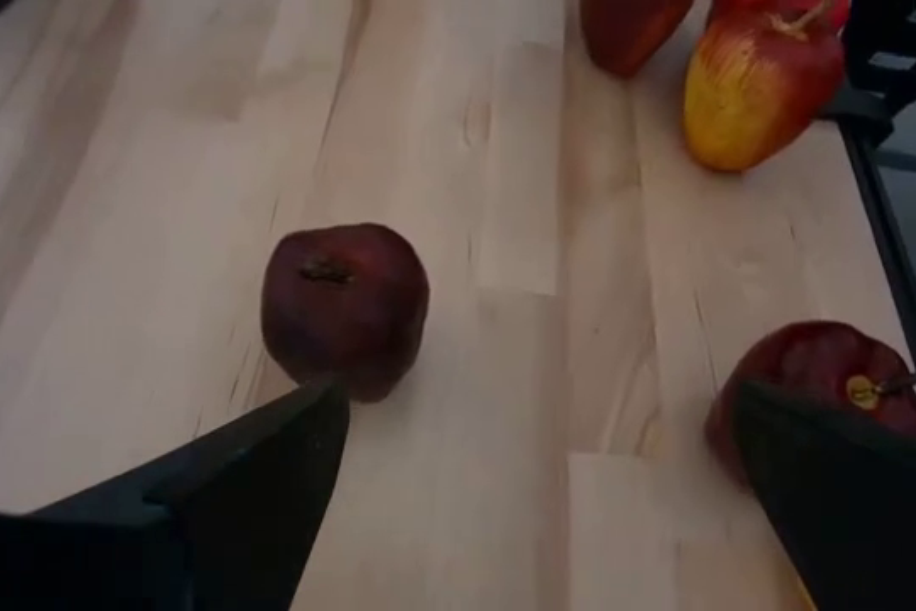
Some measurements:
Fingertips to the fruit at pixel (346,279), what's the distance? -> 10.6 centimeters.
